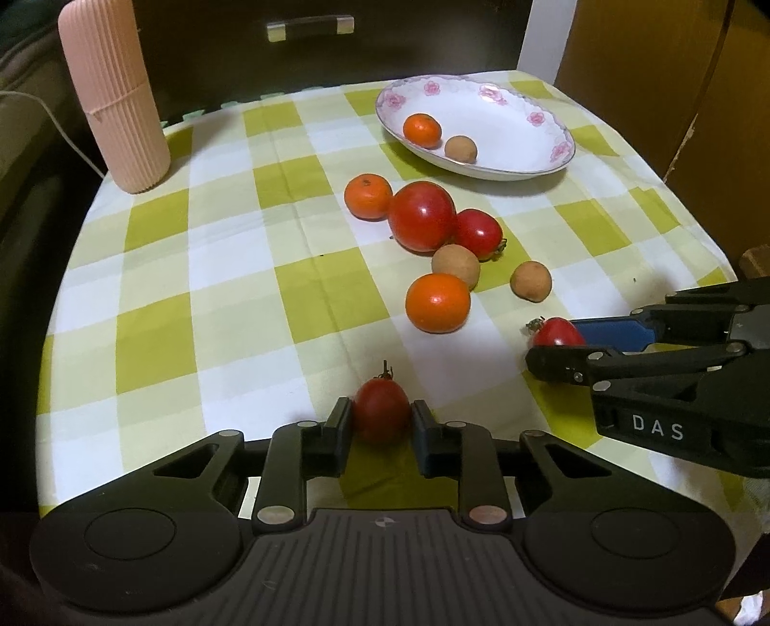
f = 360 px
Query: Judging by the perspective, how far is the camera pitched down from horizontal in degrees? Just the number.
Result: 57
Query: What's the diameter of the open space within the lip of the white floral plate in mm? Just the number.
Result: 171
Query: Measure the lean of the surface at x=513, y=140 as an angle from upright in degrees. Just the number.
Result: 81
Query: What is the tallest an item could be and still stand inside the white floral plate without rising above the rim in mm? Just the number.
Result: 28
